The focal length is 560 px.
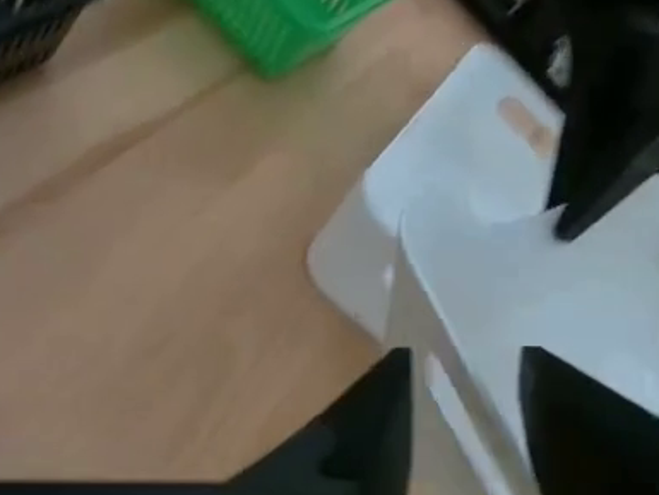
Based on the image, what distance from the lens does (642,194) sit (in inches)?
8.16

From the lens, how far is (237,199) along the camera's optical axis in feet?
1.018

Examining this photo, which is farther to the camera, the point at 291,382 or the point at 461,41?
the point at 461,41

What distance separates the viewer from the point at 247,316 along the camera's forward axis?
282mm

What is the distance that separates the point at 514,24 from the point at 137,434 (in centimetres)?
47.0

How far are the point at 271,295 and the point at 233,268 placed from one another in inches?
0.92

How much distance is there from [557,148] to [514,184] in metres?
0.213

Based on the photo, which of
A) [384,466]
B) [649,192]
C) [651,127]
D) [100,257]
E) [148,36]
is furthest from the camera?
[148,36]

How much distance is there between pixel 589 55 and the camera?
166mm

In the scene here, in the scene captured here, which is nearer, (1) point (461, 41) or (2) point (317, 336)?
(2) point (317, 336)

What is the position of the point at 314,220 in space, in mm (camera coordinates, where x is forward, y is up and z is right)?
(328, 16, -8)

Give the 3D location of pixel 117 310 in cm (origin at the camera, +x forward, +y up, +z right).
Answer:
(25.6, -2.8, -9.1)

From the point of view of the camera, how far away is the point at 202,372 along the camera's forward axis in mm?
260

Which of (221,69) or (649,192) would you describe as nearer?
(649,192)

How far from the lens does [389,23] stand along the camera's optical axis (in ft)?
1.484

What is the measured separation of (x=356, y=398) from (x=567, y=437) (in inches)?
1.22

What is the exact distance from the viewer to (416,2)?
486 millimetres

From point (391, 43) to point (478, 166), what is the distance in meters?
0.130

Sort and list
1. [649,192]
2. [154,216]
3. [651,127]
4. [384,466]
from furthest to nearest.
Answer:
[154,216], [649,192], [651,127], [384,466]

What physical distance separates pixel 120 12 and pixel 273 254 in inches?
6.31

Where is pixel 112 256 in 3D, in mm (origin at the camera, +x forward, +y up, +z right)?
(266, -4, -96)

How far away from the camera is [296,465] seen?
6.1cm

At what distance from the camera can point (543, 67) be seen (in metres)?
0.506
